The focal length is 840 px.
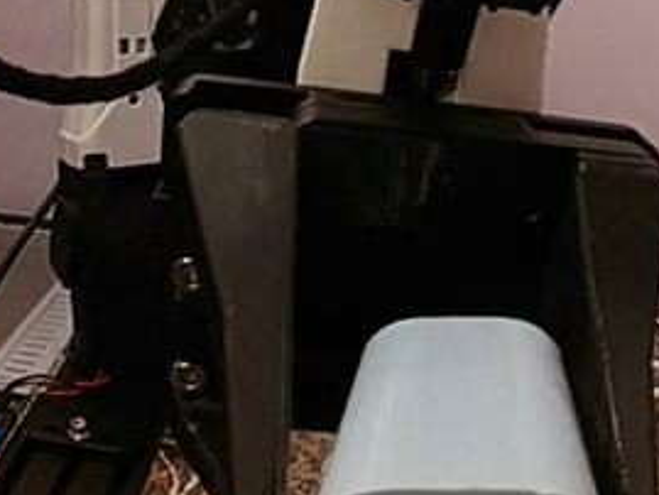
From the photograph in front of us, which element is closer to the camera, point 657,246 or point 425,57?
point 657,246

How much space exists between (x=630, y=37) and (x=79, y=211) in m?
0.461

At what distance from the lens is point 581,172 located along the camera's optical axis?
14.2 cm

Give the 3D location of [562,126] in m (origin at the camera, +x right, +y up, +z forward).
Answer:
(0.048, 0.025, 0.166)

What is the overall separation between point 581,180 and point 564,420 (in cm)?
6.8

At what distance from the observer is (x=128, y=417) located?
48.7cm

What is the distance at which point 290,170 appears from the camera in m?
0.135

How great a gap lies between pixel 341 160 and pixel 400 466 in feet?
0.280

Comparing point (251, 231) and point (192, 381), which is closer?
point (251, 231)

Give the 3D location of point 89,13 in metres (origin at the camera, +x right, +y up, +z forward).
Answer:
(-0.134, 0.124, 0.436)

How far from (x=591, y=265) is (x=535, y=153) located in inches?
1.17

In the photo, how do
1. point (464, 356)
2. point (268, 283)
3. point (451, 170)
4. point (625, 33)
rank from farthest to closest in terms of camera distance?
1. point (625, 33)
2. point (451, 170)
3. point (268, 283)
4. point (464, 356)

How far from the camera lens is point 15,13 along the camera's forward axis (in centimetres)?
67.8

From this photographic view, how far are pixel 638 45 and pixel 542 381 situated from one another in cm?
63.7

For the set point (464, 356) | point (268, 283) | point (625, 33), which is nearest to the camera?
point (464, 356)

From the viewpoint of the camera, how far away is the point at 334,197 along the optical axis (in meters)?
0.153

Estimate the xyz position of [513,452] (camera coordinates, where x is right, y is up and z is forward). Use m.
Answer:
(0.016, -0.019, 0.073)

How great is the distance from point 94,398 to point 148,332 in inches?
2.10

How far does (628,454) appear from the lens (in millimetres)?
104

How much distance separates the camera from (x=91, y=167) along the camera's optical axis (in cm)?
44.9

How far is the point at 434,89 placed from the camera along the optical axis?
6.48 inches

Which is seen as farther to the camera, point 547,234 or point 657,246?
point 547,234

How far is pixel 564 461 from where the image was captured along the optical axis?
73mm
